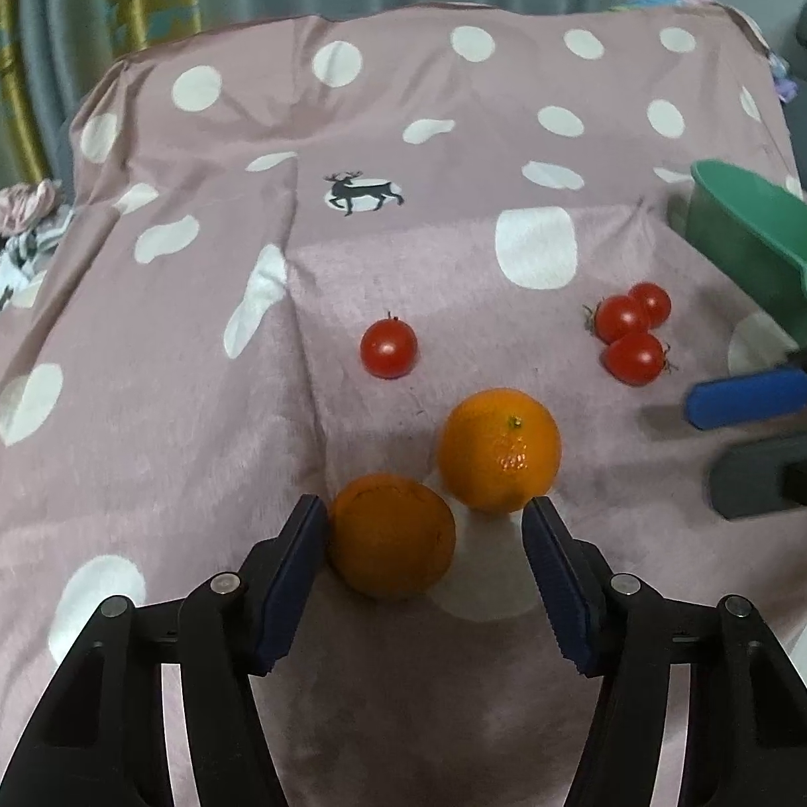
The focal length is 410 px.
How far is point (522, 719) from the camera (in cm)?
10.1
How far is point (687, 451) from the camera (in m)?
0.169
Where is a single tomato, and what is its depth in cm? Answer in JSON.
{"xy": [389, 348], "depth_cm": 18.8}
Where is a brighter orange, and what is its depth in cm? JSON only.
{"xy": [500, 450], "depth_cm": 13.1}
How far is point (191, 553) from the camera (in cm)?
13.5
